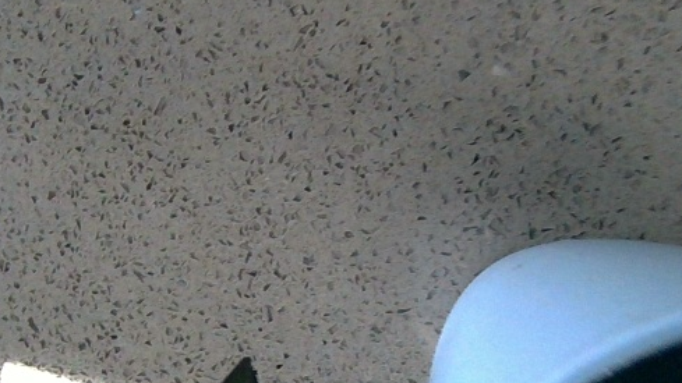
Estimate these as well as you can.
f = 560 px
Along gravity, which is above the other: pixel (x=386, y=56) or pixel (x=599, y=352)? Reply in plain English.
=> The one that's higher is pixel (x=599, y=352).
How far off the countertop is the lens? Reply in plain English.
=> The lens's height over the countertop is 6.5 inches.
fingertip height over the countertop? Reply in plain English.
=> The fingertips are 2.7 inches off the countertop.
